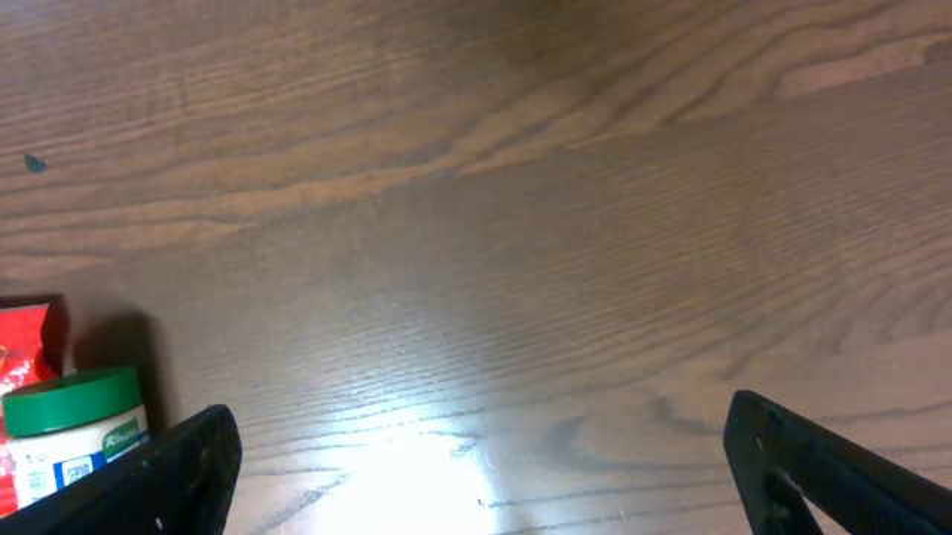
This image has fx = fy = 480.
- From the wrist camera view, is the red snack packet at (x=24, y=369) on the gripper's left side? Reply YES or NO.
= YES
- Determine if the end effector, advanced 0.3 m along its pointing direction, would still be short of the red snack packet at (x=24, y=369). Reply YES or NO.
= NO
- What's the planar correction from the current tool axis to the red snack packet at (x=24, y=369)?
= 0.288 m left; 0.117 m down
